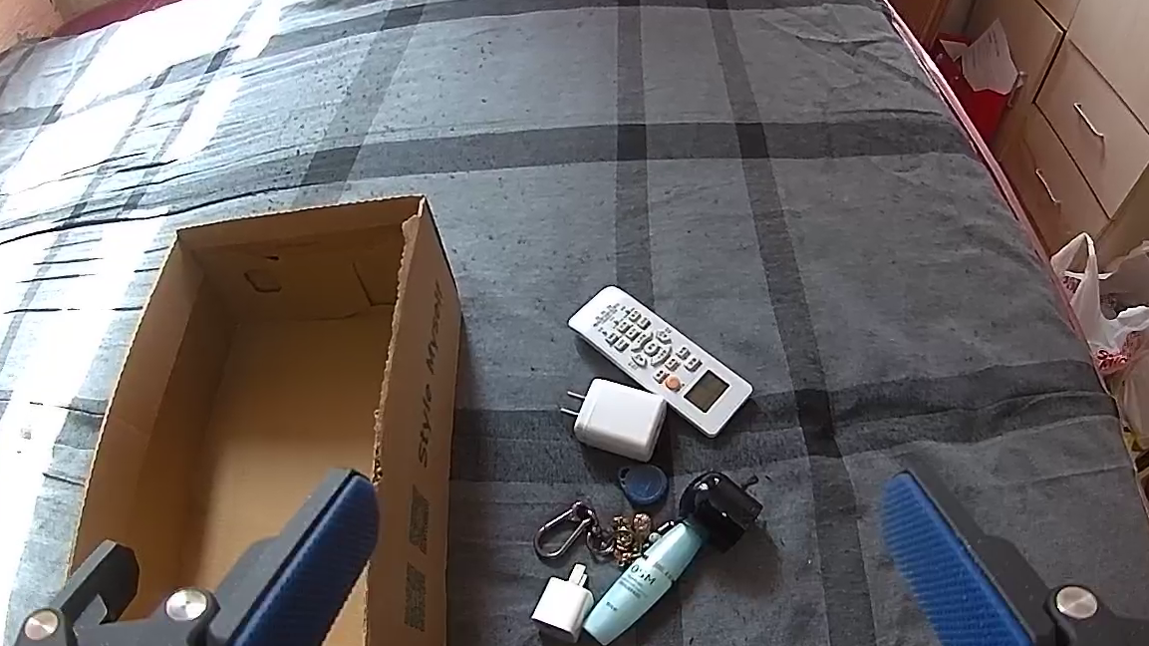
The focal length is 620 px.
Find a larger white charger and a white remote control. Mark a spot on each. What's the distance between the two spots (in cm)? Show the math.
Larger white charger: at (619, 418), depth ≈ 38.5 cm
White remote control: at (660, 358), depth ≈ 41.9 cm
Difference across the image ≈ 4.4 cm
Depth difference = 41.9 - 38.5 = 3.4 cm
Straight-line distance = √(difference across the image² + depth difference²) = √(4.4² + 3.4²) = 5.6 cm
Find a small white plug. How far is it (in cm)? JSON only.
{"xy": [563, 601], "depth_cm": 31.6}
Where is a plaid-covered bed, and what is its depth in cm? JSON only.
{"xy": [746, 161], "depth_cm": 55.7}
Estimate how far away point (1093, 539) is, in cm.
31.4
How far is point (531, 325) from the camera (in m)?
0.451
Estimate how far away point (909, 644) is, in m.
0.301
